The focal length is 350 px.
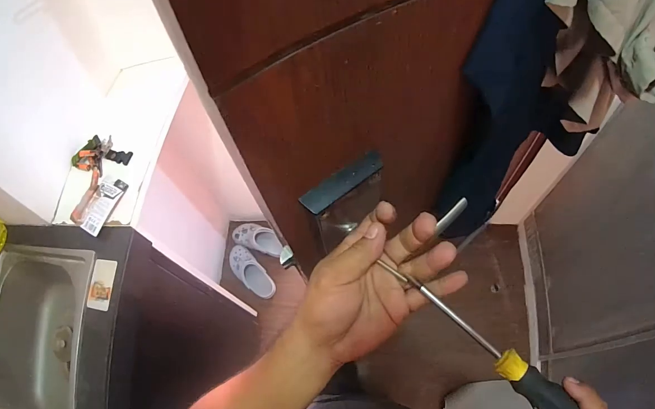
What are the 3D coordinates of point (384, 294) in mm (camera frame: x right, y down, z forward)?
(44, 70, 262)

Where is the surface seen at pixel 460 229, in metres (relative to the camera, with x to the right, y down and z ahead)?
(0.238, 0.043, 0.586)

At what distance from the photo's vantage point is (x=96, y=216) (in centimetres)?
50.6

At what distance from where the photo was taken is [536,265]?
112.6 centimetres

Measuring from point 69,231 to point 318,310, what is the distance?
0.564 m

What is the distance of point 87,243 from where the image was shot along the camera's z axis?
0.508 m

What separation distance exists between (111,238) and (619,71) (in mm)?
740

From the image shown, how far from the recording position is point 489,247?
1313 mm

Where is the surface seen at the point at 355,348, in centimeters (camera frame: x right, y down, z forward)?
(2.1, 11.3, 25.5)

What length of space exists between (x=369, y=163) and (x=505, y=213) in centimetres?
132.1

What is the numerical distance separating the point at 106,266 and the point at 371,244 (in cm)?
46.6

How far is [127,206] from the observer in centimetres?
52.0

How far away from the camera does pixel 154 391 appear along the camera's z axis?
21.67 inches

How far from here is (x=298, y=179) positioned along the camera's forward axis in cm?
25.1

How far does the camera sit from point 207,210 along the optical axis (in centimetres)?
126.6

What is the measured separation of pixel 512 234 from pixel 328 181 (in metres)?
1.351

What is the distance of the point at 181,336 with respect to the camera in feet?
2.185

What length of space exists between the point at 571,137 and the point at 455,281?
1.762ft
